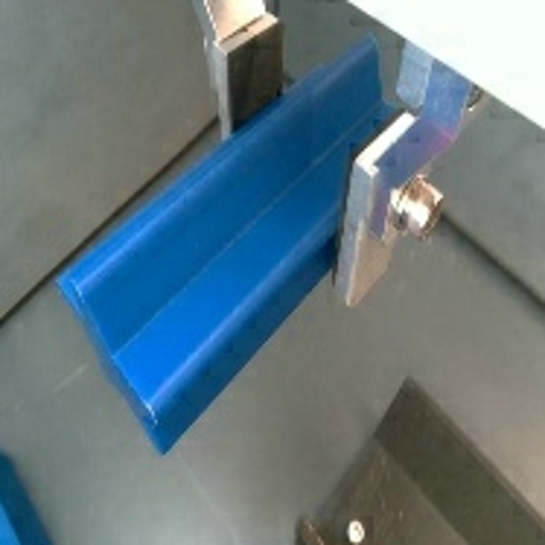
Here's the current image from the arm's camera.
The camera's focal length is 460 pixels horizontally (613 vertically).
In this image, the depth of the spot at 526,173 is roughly 34.2 centimetres.
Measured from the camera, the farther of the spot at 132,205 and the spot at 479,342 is the spot at 132,205.
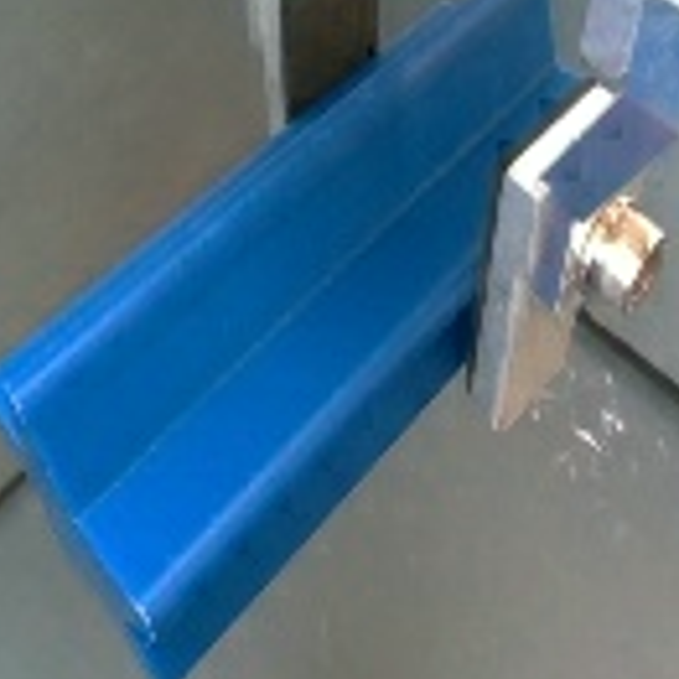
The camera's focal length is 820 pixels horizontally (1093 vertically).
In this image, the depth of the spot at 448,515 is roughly 35.4 centimetres.
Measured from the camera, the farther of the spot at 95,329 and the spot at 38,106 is the spot at 38,106.
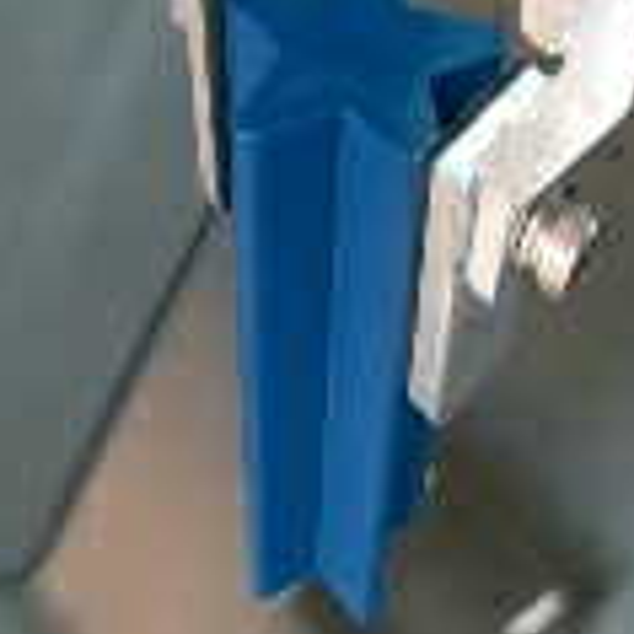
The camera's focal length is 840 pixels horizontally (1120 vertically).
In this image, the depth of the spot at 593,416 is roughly 40.1 centimetres.
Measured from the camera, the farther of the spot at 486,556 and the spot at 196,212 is the spot at 196,212.
